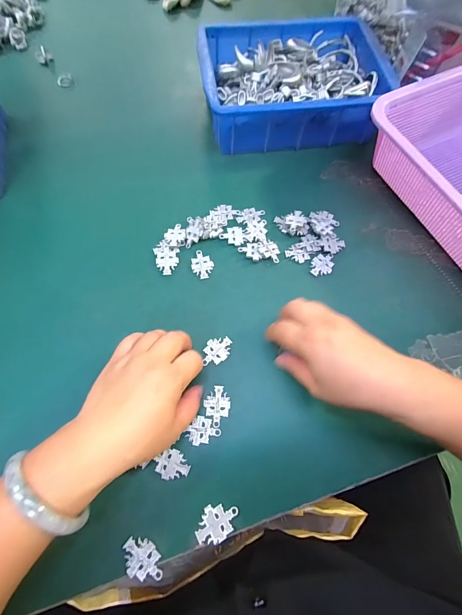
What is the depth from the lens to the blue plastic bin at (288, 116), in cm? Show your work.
Edges: (204, 94), (398, 79)
Actual size across the line of sight ≈ 27.7 cm
Apparent size = √((398 − 204)² + (94 − 79)²) = 195 px
Focal length ≈ 300 px
Distance from the camera = focal length × actual size ÷ apparent size = 300 × 27.7 ÷ 195 = 42.6 cm
